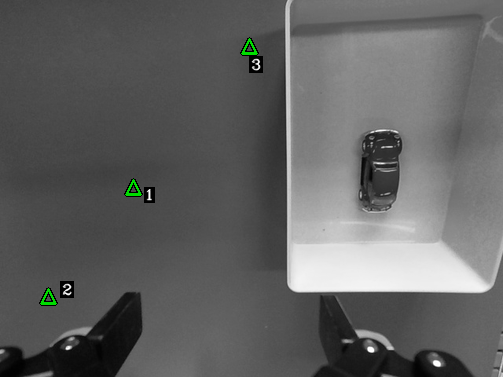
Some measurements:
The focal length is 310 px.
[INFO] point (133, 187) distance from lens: 446 mm
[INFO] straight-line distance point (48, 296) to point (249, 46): 530 mm
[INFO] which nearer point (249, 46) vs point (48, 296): Point (249, 46)
